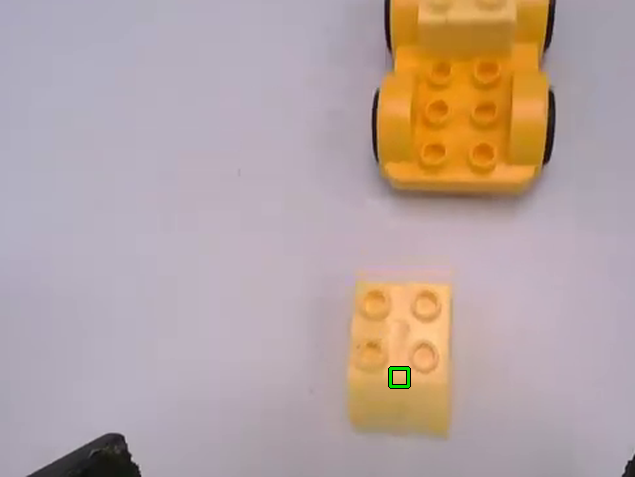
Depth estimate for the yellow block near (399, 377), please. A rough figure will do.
0.16 meters

